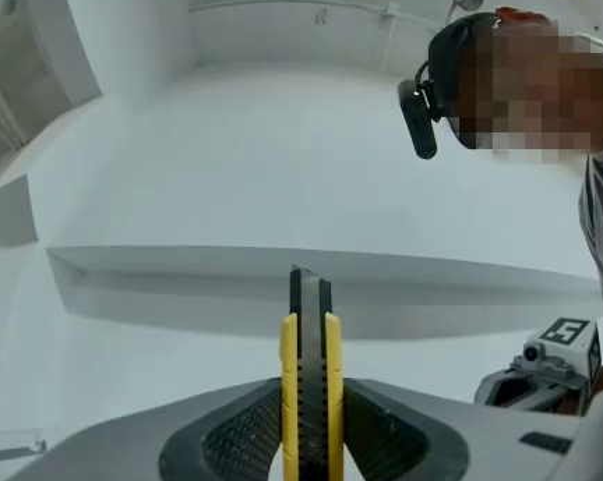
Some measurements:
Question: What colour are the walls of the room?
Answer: White

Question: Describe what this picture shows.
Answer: A gripper's jaws close around a thin greyish item in front of a pale wall, with a person wearing a dark head-mounted device at the upper right and another device with a printed marker below.

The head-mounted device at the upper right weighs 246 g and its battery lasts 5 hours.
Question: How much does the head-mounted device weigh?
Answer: 246 g

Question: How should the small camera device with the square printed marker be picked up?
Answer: Hold it by its body, keeping fingers off the lens and the printed marker.

Question: Compute the depth of point (295, 402) in camera coordinates. Report lengths in centimetres. Return JSON.
Answer: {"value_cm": 7.8}

Question: How far from the camera would you say the spot near (309, 445) is, in centimetres? Return JSON.
Answer: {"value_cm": 6.9}

Question: Less than 21cm from the camera: is that where point (483, 319) is? Return JSON.
Answer: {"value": false}

Question: How far does the camera sit from point (306, 455), in centimetres? Return JSON.
Answer: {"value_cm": 6.6}

